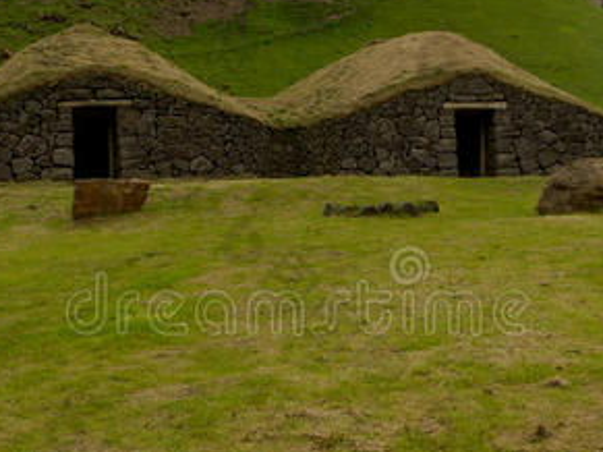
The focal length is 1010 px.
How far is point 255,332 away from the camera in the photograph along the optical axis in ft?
43.5

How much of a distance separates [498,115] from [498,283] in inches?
671

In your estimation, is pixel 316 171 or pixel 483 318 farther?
pixel 316 171

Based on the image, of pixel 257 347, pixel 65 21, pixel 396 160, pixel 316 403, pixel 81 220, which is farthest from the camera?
pixel 65 21

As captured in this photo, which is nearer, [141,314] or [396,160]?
[141,314]

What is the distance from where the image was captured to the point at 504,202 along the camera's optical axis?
24299 mm

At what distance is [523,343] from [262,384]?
3.20 metres

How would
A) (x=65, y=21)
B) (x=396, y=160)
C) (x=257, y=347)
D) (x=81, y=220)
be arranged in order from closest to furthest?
(x=257, y=347), (x=81, y=220), (x=396, y=160), (x=65, y=21)

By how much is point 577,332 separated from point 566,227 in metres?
6.87

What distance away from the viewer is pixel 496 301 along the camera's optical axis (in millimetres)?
13701

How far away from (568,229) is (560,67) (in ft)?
119

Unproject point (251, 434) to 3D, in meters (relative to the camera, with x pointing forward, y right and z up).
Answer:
(9.96, -0.50, -2.08)

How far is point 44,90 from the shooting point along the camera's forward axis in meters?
29.6

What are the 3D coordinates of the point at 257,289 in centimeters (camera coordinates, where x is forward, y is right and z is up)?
(1519, -65, -96)

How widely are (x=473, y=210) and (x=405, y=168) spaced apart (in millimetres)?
7703

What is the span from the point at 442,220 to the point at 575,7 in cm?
4637

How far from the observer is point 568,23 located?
195 feet

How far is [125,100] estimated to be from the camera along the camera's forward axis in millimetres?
30221

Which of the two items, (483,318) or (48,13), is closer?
(483,318)

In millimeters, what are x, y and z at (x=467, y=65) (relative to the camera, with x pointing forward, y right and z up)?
(31129, 5058, 4876)

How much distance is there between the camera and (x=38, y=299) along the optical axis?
50.8 ft

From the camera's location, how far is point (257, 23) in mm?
57942

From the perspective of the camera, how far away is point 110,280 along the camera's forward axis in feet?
53.7
